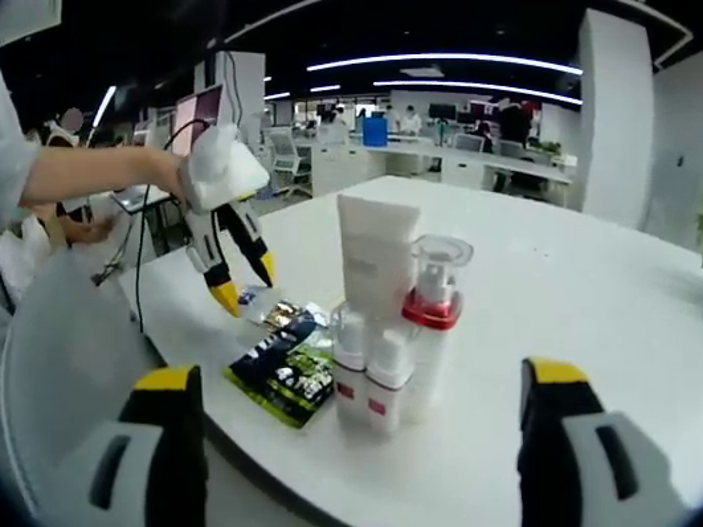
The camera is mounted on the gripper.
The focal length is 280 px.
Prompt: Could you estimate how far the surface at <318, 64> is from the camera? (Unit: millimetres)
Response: approximately 4331 millimetres

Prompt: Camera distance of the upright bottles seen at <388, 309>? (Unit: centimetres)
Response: approximately 18.8 centimetres

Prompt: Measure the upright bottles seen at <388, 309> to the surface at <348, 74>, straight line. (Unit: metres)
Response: approximately 5.805 metres

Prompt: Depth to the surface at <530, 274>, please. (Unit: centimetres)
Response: approximately 43.9 centimetres

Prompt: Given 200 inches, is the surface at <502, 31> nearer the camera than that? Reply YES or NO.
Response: YES

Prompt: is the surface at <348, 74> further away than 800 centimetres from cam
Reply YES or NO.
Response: NO

